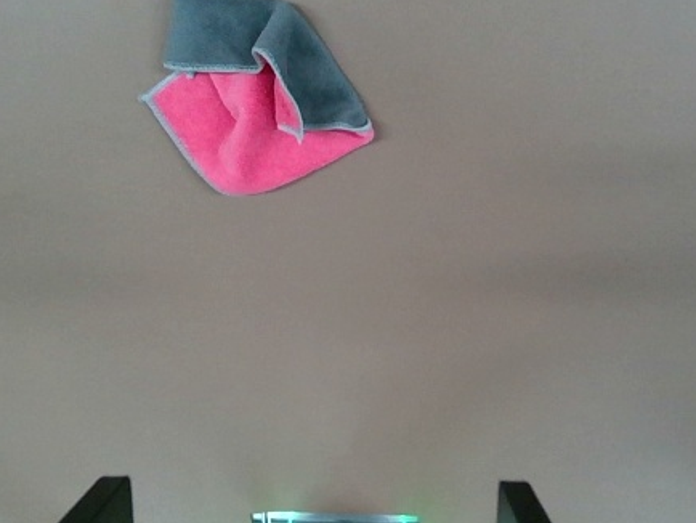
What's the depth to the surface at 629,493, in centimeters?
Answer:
~69 cm
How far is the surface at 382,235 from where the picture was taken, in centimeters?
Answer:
~59 cm
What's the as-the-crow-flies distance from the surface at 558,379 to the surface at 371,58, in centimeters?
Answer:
~37 cm
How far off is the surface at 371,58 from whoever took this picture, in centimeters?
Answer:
~53 cm
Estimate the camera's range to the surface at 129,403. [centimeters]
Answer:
~67 cm
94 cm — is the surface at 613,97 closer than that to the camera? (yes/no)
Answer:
Yes
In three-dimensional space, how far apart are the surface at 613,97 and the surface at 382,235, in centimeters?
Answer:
~24 cm
